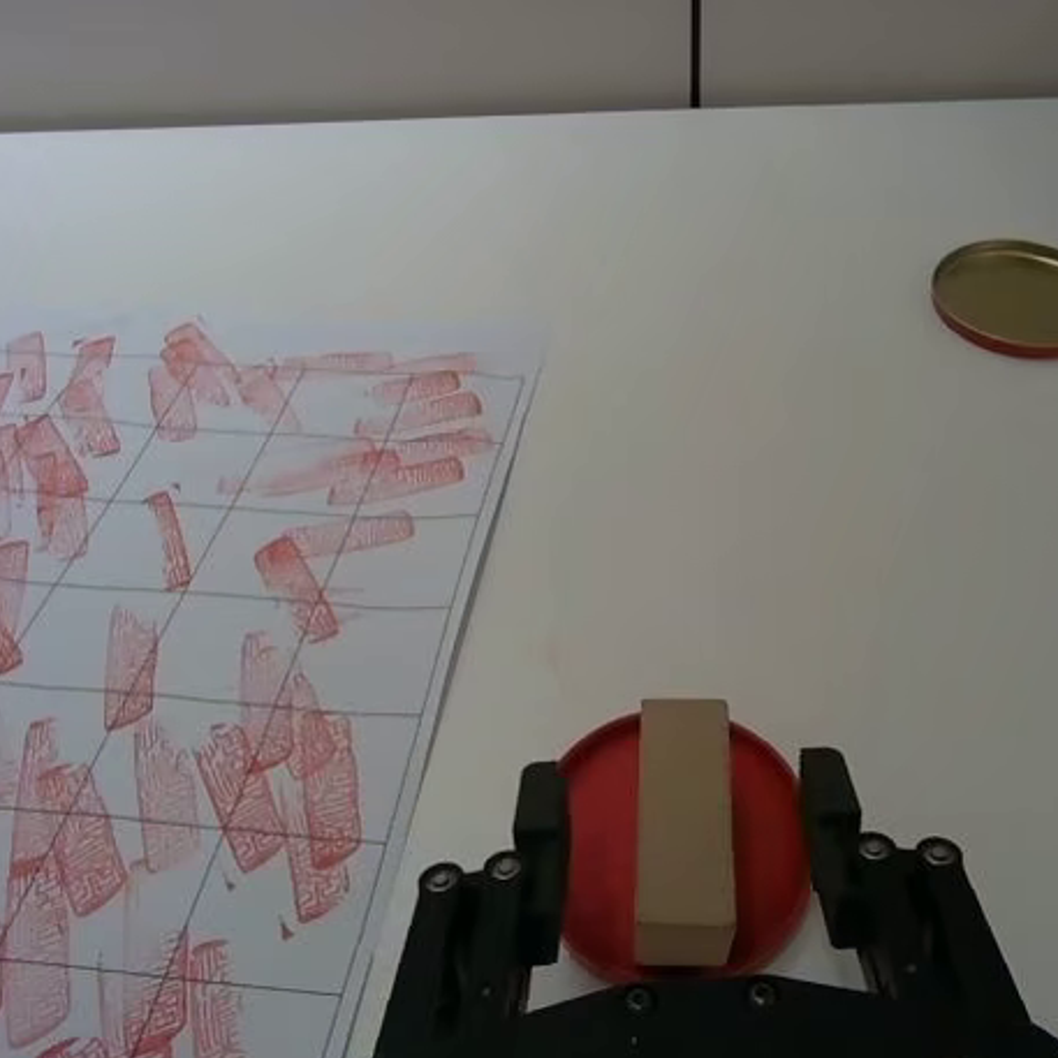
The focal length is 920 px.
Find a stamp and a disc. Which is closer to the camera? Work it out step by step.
Stamp: pixel (686, 829), depth ≈ 16.3 cm
Disc: pixel (591, 839), depth ≈ 18.5 cm
Depths: 16.3 < 18.5
Closer: stamp
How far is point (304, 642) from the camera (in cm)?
25.1
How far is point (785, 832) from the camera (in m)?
0.205
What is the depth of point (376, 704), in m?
0.239
